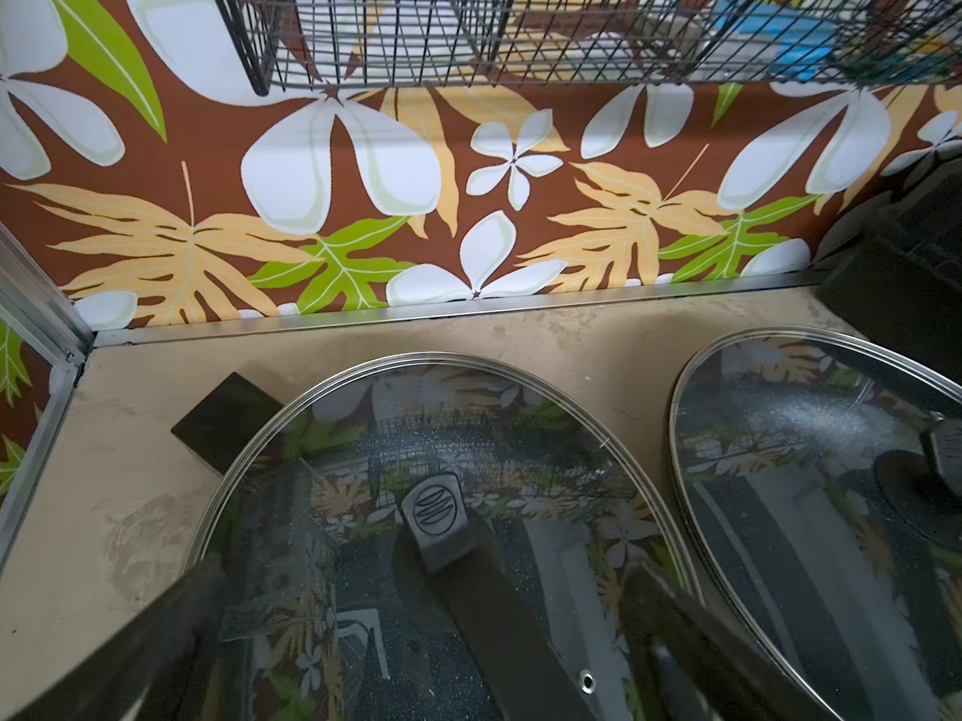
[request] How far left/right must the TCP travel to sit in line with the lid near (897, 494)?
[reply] Measured sideways from the fingers, the position of the lid near (897, 494) is 30.6 centimetres to the right.
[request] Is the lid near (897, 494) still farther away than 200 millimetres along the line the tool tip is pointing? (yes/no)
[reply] no
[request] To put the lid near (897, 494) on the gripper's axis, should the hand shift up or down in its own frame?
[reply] For pointing at the lid near (897, 494), the required vertical shift in the tool frame is down.
